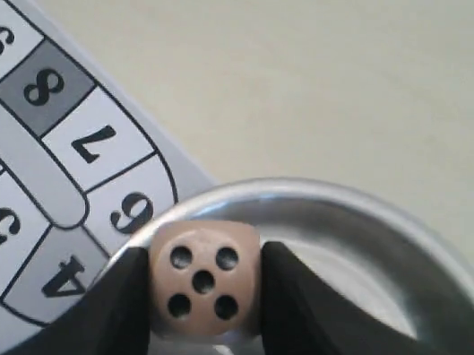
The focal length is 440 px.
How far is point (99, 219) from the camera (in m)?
0.237
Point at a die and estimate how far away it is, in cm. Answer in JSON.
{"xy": [203, 261], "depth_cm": 11.3}
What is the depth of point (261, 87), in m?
0.247
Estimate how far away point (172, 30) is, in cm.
26.1
